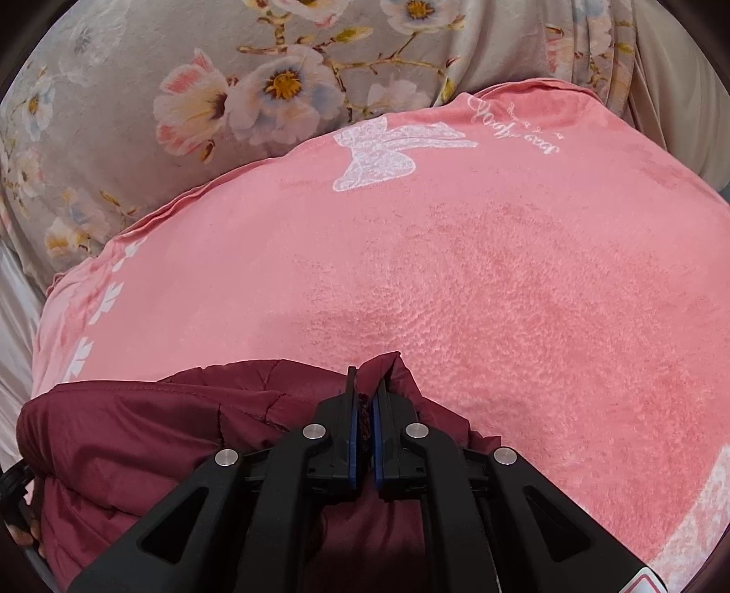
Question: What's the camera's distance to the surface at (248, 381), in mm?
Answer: 149 millimetres

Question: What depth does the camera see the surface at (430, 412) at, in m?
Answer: 0.115 metres

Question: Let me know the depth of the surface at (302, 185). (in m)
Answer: 0.372 metres

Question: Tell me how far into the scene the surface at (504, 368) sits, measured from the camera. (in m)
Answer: 0.128 metres

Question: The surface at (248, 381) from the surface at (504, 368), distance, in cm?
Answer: 13.9 centimetres

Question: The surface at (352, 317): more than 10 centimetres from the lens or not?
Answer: Yes

